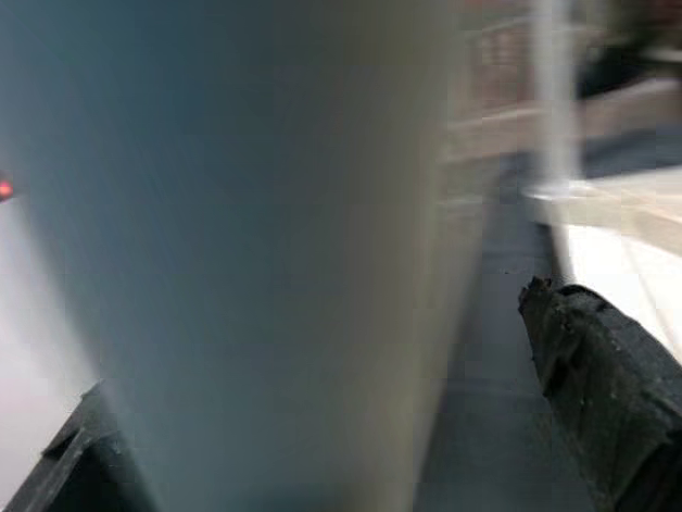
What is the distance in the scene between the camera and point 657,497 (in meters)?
0.062

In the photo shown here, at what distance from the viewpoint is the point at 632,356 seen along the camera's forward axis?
0.214ft

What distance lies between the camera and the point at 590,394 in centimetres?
7.3

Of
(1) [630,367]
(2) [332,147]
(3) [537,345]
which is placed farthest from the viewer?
(3) [537,345]

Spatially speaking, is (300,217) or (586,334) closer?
(300,217)

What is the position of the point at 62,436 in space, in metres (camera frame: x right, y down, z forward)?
(-0.038, 0.025, 0.060)

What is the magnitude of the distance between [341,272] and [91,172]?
43mm

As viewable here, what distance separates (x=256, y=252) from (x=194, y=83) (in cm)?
1.7

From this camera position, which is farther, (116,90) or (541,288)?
(541,288)

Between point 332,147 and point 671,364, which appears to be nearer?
point 332,147

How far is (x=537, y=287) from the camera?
0.320 ft

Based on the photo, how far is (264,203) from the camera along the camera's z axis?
0.132ft

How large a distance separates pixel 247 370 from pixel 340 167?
22mm

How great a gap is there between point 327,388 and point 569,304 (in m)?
0.057

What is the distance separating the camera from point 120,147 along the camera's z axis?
0.060 m

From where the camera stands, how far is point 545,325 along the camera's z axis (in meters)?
0.088

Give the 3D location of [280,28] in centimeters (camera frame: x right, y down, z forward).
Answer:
(-0.5, -1.9, 3.6)

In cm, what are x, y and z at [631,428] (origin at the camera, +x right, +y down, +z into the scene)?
(4.1, 2.5, 6.2)

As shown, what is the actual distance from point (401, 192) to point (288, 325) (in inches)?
1.50

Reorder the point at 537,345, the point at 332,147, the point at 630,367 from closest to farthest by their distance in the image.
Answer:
the point at 332,147, the point at 630,367, the point at 537,345

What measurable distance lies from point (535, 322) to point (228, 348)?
0.237 ft

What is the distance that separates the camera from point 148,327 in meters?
0.045

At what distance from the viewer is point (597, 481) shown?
0.235 ft
